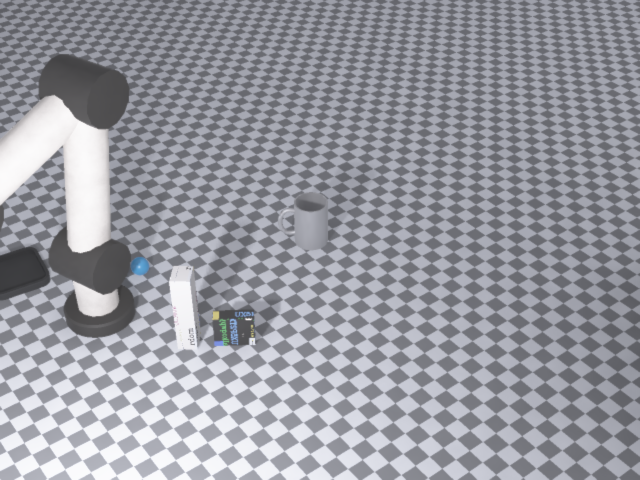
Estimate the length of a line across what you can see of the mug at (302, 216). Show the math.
True size ≈ 12.0 cm
Endpoints: (302, 194), (302, 248)
Size in the image = 248 − 194 = 54 px
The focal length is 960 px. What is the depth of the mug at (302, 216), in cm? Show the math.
Depth = focal length × true size ÷ size in the image = 960 × 12.0 ÷ 54 = 213.3 cm
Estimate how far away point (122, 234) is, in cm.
220.0
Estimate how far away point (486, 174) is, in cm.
238.4
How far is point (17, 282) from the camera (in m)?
2.065
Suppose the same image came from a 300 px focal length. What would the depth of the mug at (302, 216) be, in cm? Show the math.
Depth = focal length × true size ÷ size in the image = 300 × 12.0 ÷ 54 = 66.7 cm
